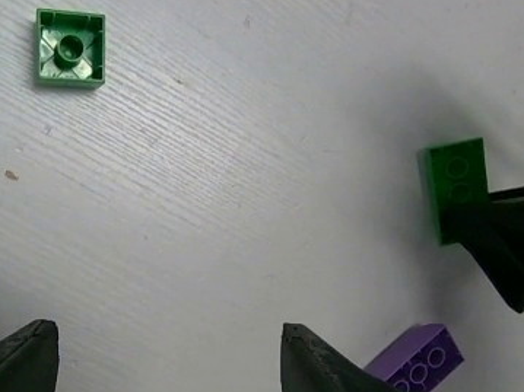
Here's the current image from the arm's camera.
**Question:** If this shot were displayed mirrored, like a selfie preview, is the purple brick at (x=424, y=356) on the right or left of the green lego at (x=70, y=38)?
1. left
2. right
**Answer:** 1

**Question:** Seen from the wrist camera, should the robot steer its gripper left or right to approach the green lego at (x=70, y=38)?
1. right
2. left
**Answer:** 2

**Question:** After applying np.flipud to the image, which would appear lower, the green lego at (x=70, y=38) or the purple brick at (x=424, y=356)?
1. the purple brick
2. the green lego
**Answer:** 2

